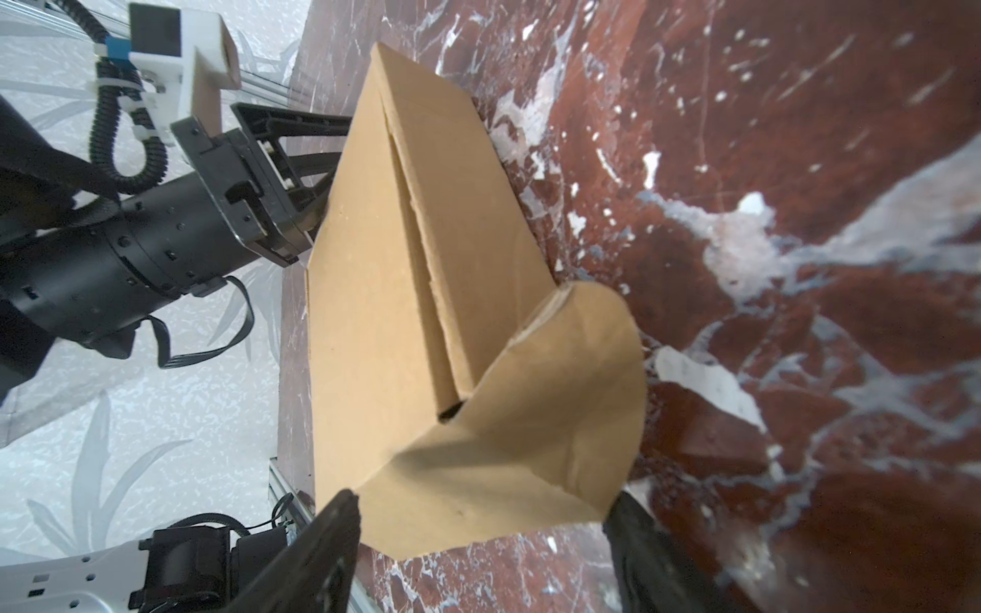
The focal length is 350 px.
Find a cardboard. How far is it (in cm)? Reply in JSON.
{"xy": [444, 322], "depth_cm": 9.6}
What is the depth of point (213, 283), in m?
0.214
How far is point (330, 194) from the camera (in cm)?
19.7
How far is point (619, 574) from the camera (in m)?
0.089
